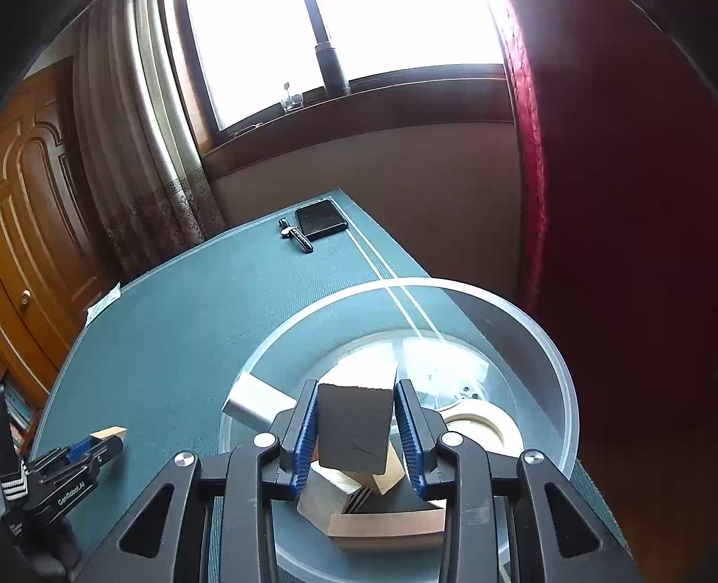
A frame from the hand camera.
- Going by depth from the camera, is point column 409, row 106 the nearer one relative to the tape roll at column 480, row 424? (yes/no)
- No.
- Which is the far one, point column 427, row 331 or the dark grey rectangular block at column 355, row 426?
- Point column 427, row 331, it's more distant.
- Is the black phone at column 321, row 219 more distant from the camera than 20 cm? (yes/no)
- Yes.
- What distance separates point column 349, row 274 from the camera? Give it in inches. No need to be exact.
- Roughly 13 in from the viewpoint.
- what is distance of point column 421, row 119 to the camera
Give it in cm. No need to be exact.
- The depth is 52 cm.
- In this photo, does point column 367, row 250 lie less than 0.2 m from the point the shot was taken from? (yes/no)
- No.
